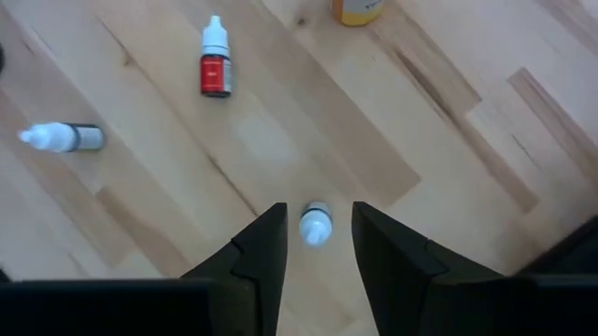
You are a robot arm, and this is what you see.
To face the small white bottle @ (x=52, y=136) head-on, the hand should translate 6 inches to the left and 0 inches up.
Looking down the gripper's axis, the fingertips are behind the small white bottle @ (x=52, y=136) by 3 inches.
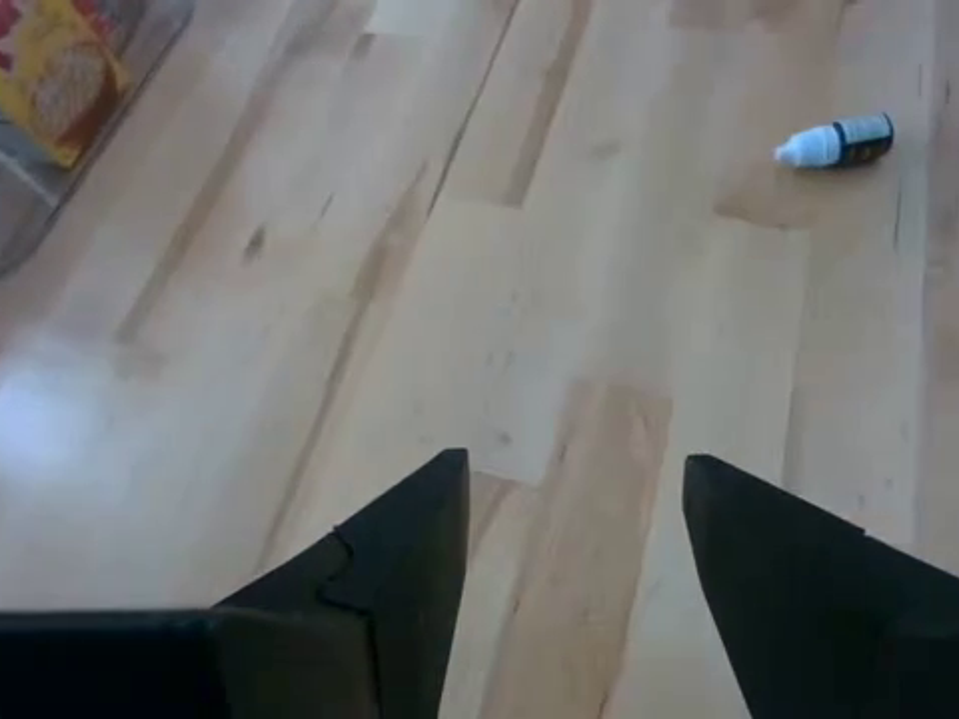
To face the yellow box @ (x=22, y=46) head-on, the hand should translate 10 inches to the left and 4 inches up.
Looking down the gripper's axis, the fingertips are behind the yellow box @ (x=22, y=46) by 10 inches.
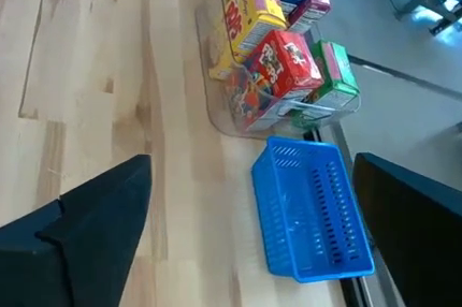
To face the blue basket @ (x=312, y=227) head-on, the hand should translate 4 inches to the right and 9 inches down.
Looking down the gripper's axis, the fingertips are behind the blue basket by 10 inches.
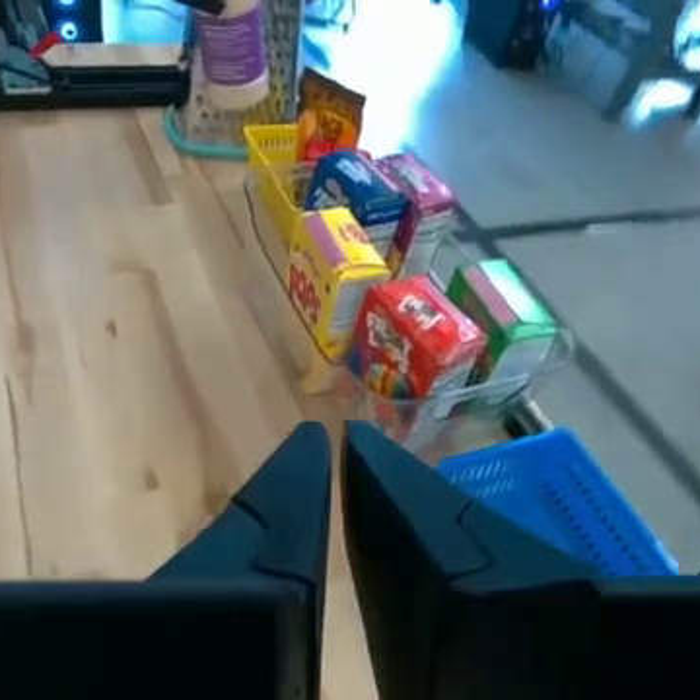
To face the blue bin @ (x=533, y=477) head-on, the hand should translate 7 inches to the right and 8 inches down.
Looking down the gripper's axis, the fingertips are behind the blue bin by 12 inches.
